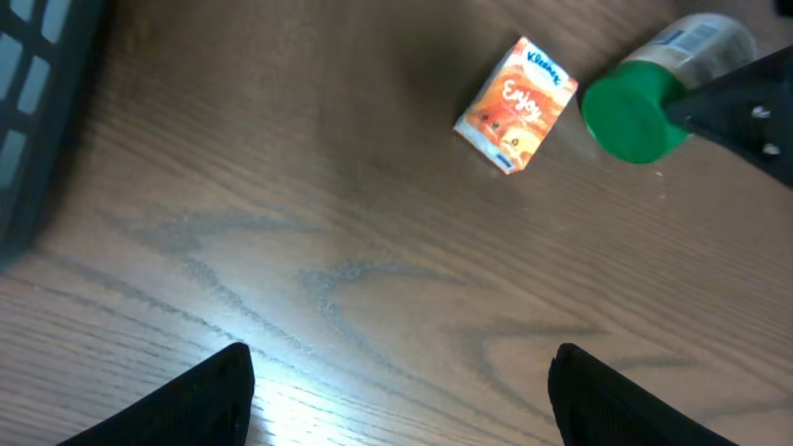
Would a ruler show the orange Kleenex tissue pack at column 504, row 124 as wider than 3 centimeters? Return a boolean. True
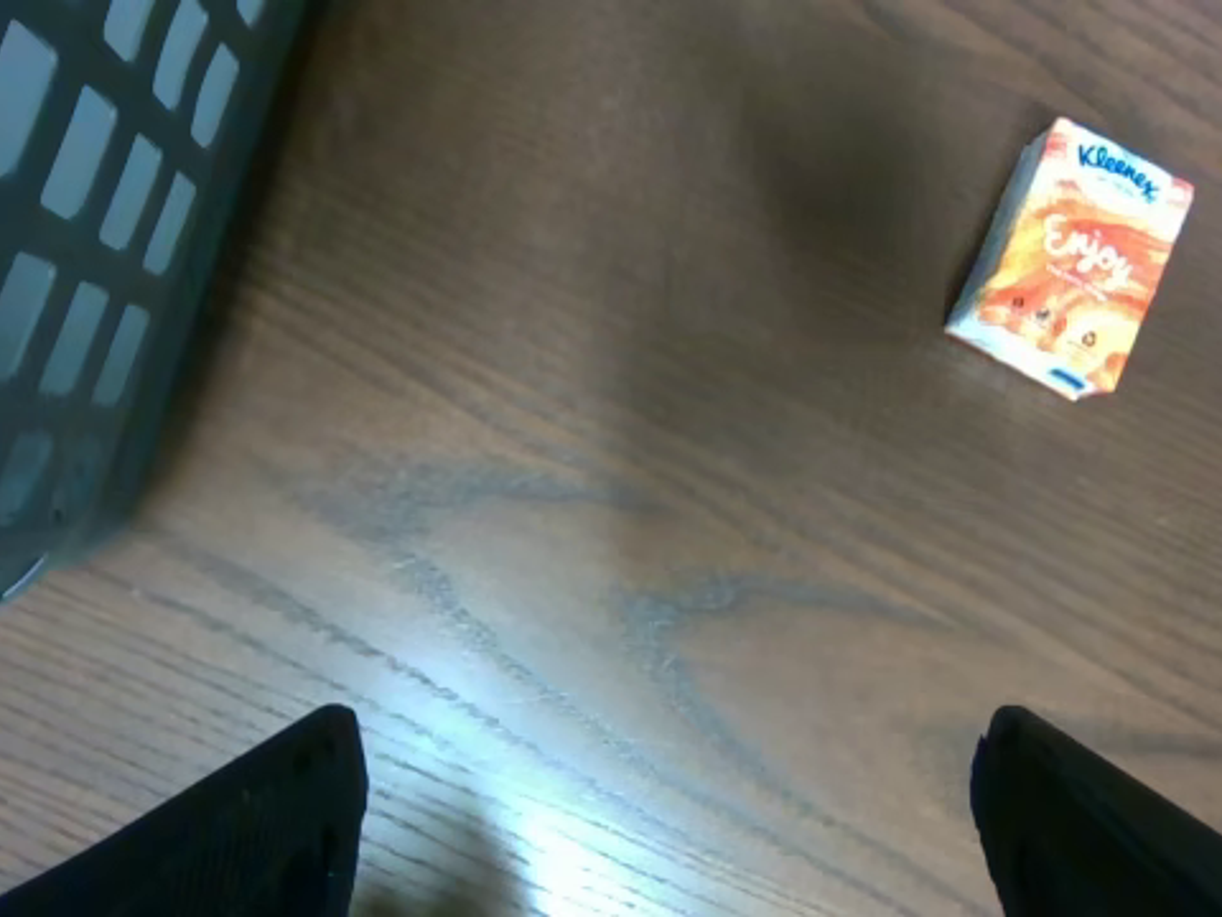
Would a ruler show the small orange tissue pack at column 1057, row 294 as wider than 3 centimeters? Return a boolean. True
